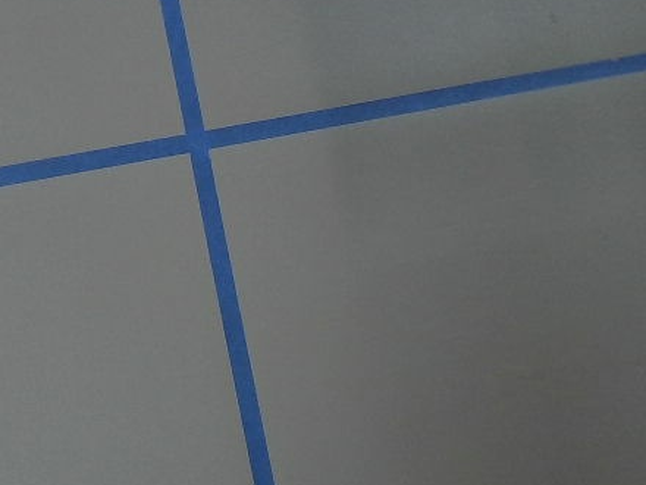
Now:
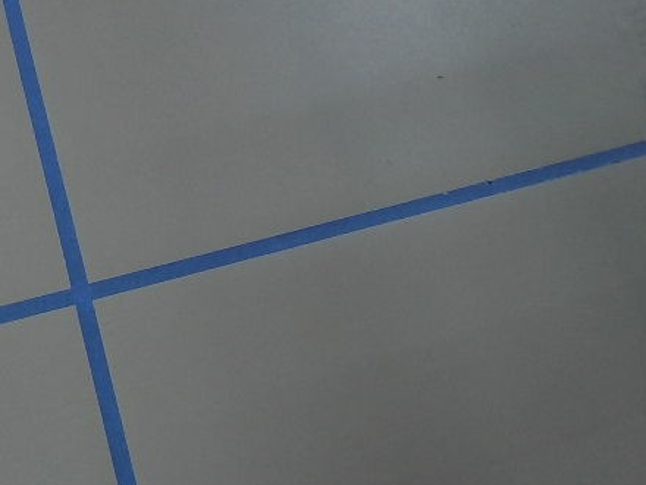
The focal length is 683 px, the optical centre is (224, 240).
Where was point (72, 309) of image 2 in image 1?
[186, 157]
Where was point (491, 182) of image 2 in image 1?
out of view
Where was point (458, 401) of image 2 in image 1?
[606, 294]
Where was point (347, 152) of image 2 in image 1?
[506, 2]
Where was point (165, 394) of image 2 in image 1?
[283, 259]
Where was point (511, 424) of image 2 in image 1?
out of view
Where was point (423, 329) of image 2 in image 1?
[575, 212]
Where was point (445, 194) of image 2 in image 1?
[614, 61]
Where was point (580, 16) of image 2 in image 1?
out of view
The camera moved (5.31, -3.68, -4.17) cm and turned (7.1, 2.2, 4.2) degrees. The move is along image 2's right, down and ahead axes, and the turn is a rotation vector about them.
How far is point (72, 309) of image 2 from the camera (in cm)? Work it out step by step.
Same point in image 1: (186, 157)
Lens distortion: small
With the camera's turn undone = (186, 157) rotated by (-7.1, -2.2, -4.2) degrees = (157, 246)
Shift in x = 157 - 72 = 85 px
Pixels from centre = 157 - 224 = -67 px
Depth = (focal length * move right - pixels from centre * move ahead) / shift = (683 * 5.31 - (-67) * (-4.17)) / 85 = (3626.73 - 279.39) / 85 = 3347.34 / 85 = 39.4 cm
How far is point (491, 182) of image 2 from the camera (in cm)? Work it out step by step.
Same point in image 1: out of view, so can't triangulate
Estimated depth ~ 44.1 cm
